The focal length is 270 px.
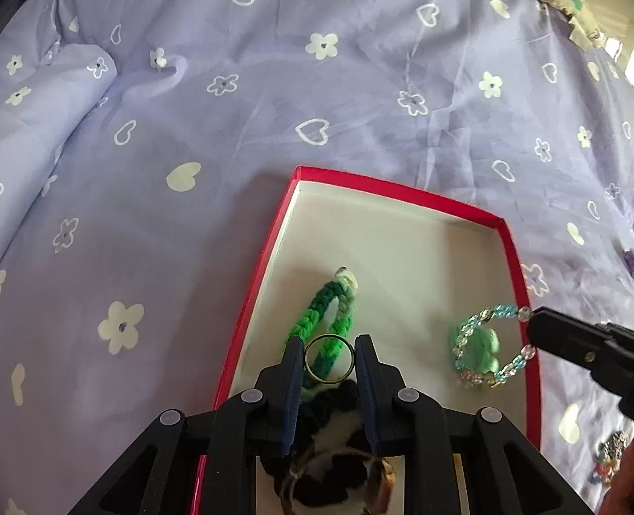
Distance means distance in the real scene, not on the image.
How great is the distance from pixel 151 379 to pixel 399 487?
17.2 centimetres

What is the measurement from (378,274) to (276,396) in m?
0.146

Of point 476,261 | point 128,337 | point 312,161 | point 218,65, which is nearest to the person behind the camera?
point 128,337

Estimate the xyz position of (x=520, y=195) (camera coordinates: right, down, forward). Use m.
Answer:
(0.253, -0.083, 0.269)

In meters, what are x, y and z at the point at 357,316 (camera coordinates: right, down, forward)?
(0.028, 0.041, 0.187)

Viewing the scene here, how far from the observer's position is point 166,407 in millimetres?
134

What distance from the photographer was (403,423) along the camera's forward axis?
0.067 metres

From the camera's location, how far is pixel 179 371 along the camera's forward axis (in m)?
0.149

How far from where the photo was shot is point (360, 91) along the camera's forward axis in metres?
0.296

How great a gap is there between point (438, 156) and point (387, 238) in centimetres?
14.1

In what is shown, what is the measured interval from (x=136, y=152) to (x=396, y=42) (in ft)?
1.137

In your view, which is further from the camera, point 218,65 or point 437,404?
point 218,65

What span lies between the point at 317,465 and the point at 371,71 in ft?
1.331

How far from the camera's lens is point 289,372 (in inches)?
3.70

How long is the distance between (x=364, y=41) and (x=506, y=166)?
24.9 cm

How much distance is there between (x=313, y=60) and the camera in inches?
11.53

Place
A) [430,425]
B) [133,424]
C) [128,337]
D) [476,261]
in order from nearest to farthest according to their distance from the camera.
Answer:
[430,425]
[133,424]
[128,337]
[476,261]

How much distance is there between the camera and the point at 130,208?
0.216 m

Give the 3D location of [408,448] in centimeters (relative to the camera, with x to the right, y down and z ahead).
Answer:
(2.6, 5.4, 6.1)

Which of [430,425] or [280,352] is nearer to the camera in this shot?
[430,425]

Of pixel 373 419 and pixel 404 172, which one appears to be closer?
pixel 373 419

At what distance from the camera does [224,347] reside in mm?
162

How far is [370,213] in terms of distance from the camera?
24.5cm
